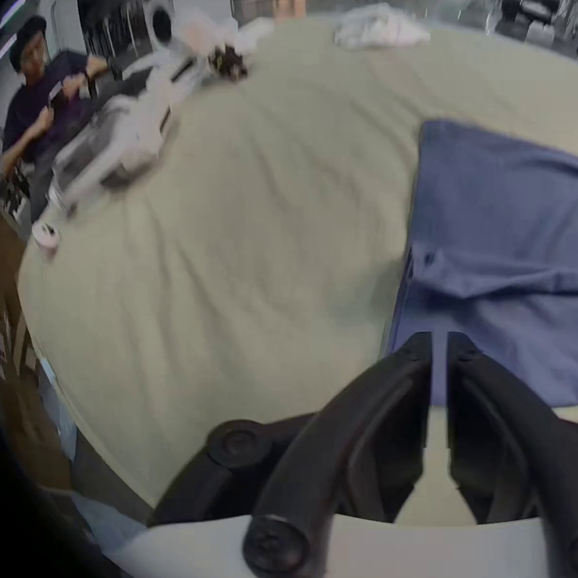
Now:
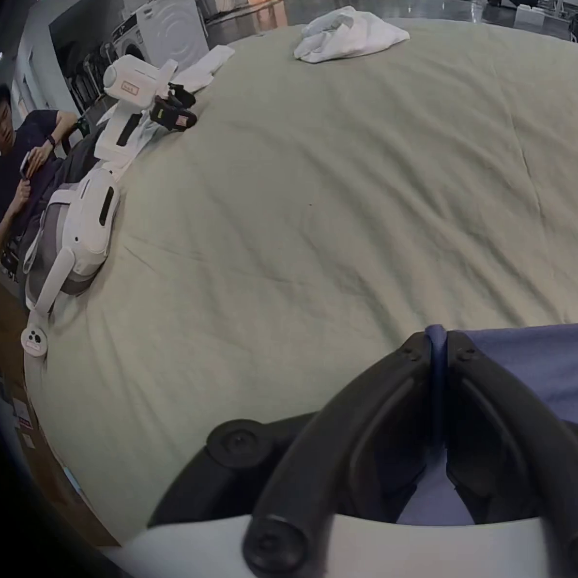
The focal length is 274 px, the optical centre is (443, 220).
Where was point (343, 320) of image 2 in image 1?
[378, 204]
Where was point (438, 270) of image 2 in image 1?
[446, 184]
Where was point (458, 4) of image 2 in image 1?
[474, 14]
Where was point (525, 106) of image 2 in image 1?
[519, 99]
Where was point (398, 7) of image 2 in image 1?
[416, 10]
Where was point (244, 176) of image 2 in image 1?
[300, 116]
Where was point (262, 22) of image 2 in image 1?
[280, 9]
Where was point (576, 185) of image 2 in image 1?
[550, 153]
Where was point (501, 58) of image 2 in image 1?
[505, 64]
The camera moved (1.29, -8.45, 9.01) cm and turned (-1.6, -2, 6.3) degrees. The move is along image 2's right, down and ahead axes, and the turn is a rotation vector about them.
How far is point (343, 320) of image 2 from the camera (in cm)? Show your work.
In image 1: (378, 204)
Lens distortion: too large to triangulate
Estimated depth ≈ 17.2 cm
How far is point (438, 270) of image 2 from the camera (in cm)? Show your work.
In image 1: (446, 184)
Lens distortion: small
With the camera's turn undone = (446, 184) rotated by (1.6, 2, -6.3) degrees = (451, 176)
Disparity in y = 176 - 270 = -94 px
Pixels from centre = 176 - 220 = -44 px
Depth = (focal length * move down - pixels from centre * move ahead) / disparity = (274 * (-8.45) - (-44) * 9.01) / (-94) = (-2315.3 - (-396.44)) / (-94) = -1918.86 / (-94) = 20.4 cm
